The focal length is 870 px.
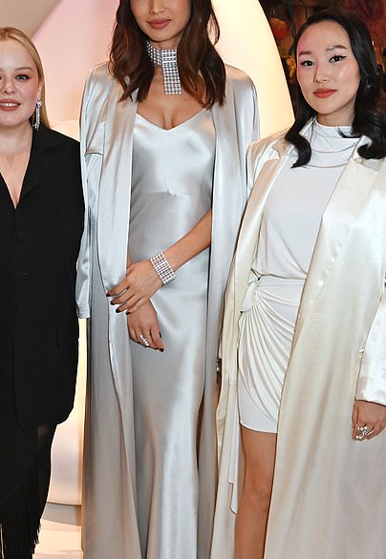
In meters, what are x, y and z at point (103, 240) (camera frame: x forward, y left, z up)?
(2.14, 0.22, 0.10)

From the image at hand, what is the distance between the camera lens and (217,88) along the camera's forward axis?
7.00 ft

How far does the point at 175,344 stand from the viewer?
2.19 meters

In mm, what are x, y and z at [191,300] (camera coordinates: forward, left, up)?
(2190, 4, -54)

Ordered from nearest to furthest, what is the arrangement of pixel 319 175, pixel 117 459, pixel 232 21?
1. pixel 319 175
2. pixel 117 459
3. pixel 232 21

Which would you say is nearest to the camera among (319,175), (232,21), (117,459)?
(319,175)

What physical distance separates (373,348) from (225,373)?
1.24 ft

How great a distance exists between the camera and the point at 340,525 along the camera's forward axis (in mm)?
2012

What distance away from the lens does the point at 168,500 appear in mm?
2210

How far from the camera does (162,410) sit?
220 cm

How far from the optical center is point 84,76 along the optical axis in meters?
3.07

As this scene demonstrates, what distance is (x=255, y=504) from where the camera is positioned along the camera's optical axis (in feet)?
6.74

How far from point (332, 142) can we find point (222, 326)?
1.75 feet

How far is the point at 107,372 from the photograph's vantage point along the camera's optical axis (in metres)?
2.21

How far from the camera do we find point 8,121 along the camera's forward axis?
201 centimetres

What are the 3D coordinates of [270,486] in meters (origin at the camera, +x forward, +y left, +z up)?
(2.05, -0.18, -0.49)

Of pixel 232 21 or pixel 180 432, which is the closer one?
pixel 180 432

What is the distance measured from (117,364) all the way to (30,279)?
322 millimetres

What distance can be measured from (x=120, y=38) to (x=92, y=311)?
0.69 meters

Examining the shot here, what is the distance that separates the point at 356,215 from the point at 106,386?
80 centimetres

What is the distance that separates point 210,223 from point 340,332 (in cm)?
46

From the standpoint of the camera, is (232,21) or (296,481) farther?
(232,21)
